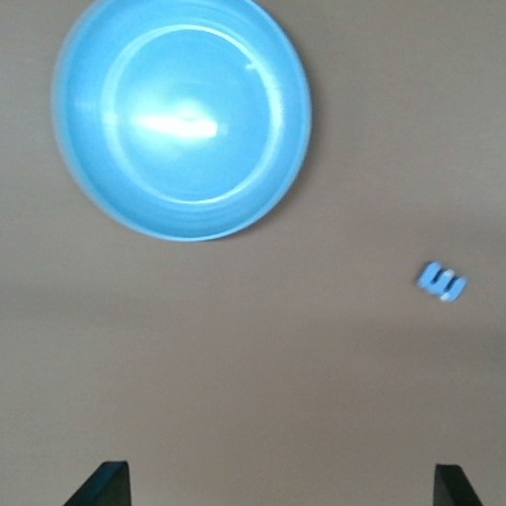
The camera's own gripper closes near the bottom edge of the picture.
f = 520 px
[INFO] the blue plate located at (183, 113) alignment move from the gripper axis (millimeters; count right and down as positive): (-96, -190)
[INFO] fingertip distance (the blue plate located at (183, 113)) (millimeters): 345
